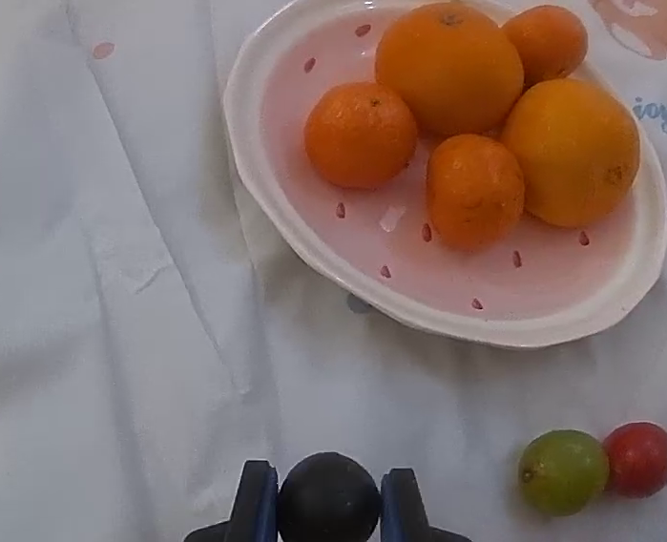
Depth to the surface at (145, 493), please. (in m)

around 0.162 m

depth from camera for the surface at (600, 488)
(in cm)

around 18.4 cm

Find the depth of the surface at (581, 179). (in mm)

around 218 mm

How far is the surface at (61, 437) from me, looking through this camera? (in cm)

around 16.2 cm

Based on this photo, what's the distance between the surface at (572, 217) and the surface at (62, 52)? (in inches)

around 9.2 in

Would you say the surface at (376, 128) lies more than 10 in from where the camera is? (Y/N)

N

